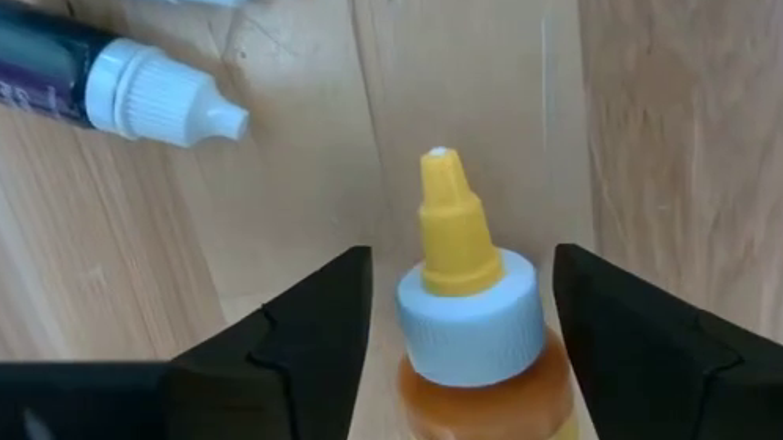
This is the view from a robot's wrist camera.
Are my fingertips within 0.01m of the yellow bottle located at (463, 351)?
no
